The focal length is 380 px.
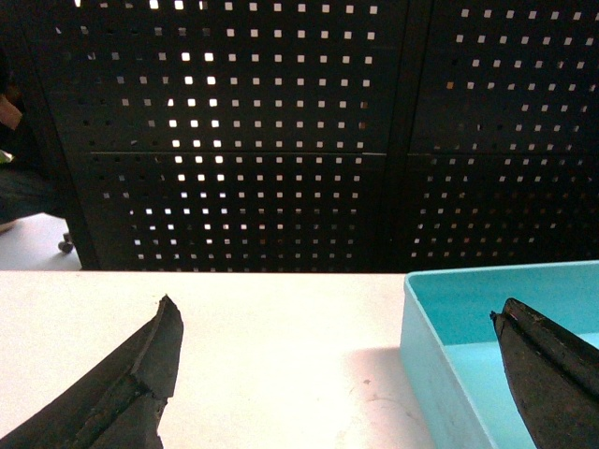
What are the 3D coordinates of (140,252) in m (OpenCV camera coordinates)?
(-0.345, 0.039, 0.780)

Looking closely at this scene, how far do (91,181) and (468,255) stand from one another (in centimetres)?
78.5

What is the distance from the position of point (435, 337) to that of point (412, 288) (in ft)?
0.263

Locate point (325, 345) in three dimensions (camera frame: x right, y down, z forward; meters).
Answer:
(0.018, 0.123, 0.416)

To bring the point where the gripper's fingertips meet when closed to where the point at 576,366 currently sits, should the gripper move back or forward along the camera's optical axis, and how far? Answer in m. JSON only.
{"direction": "back", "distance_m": 0.024}

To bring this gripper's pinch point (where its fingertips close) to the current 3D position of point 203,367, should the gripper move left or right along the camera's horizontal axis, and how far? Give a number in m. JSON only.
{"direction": "left", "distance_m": 0.117}

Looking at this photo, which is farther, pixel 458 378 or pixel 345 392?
pixel 345 392

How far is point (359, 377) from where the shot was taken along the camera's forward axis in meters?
0.380

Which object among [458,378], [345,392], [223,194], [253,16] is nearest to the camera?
[458,378]

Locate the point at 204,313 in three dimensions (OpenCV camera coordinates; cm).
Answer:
(-12.5, 9.7, 45.6)

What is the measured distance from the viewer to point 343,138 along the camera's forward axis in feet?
2.242

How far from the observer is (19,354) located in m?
0.404

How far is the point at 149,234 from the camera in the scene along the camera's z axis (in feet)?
2.494

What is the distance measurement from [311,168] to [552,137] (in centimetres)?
46.1

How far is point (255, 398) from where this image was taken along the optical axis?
0.361m

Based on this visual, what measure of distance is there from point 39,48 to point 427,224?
744mm

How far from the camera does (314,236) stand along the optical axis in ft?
2.580

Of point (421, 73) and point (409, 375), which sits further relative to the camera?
point (421, 73)

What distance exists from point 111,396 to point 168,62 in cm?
64.0

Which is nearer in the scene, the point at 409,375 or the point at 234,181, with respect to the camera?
the point at 409,375

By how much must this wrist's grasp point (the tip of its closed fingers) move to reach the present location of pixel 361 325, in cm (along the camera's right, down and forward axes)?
(5.3, 8.5, 34.1)

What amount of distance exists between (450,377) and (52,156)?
72.8cm

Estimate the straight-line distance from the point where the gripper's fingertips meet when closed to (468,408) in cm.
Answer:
19.2

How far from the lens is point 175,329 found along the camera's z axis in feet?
0.302

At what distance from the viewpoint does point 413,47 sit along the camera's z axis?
0.609m

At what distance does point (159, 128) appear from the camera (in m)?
0.654

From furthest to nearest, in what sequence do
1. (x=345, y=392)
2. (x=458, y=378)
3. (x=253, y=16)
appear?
(x=253, y=16) > (x=345, y=392) > (x=458, y=378)
